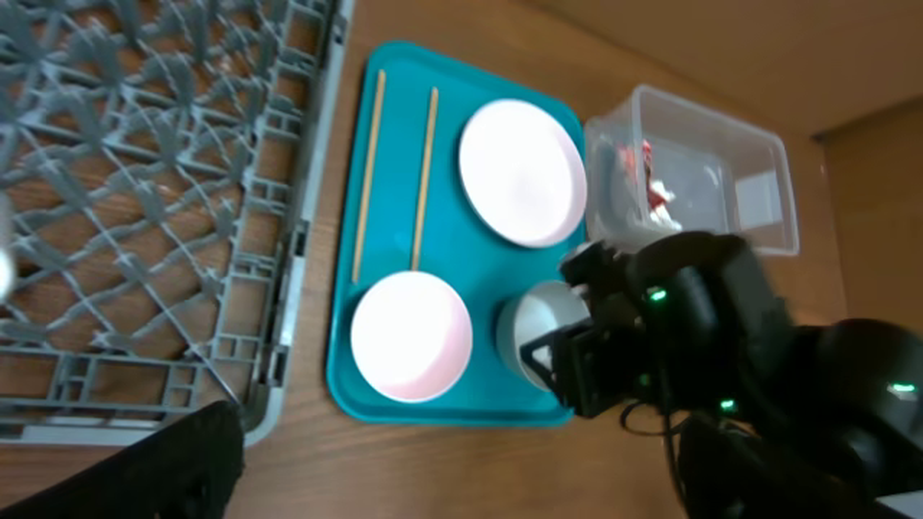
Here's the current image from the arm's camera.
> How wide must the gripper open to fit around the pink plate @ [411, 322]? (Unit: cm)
11.8 cm.
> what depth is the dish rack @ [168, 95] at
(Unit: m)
0.409 m.
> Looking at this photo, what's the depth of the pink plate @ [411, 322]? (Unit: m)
0.462 m.
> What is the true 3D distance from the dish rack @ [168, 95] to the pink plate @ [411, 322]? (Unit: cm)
29.9 cm.
